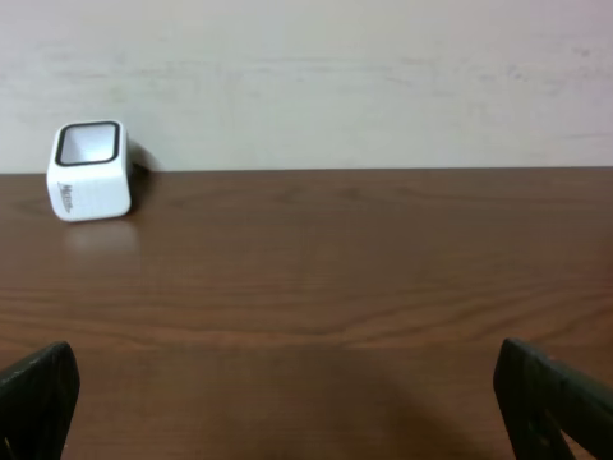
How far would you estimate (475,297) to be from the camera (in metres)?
0.39

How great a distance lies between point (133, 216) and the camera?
0.50 metres

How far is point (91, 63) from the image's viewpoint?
529mm

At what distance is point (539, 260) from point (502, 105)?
26.5cm

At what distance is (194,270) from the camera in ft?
1.35

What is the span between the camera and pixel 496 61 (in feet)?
1.86

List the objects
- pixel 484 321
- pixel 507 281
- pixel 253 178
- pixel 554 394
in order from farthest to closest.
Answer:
1. pixel 253 178
2. pixel 507 281
3. pixel 484 321
4. pixel 554 394

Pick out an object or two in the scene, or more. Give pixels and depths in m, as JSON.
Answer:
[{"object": "wall", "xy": [322, 64], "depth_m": 0.554}]

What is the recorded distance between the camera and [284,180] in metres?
0.59

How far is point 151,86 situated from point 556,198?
0.56 metres

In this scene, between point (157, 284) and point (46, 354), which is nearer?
point (46, 354)

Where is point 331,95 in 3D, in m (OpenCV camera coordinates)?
(0.034, -0.187, 0.577)

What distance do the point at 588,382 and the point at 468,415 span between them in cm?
23.3

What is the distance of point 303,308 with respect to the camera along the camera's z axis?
0.37 metres

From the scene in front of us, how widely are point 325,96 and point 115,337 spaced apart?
41.2cm

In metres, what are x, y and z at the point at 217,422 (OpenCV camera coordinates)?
(-0.059, 0.127, 0.269)

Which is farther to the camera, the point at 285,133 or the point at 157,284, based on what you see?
the point at 285,133

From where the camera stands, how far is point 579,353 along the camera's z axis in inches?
12.97
